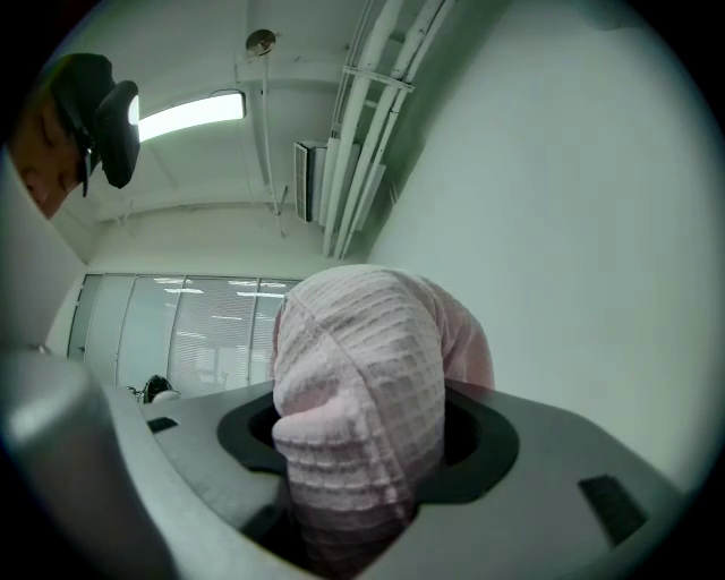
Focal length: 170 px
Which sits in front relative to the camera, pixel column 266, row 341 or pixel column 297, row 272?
pixel column 266, row 341
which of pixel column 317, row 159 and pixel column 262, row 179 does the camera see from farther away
pixel column 262, row 179
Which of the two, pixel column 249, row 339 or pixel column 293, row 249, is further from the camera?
pixel column 293, row 249
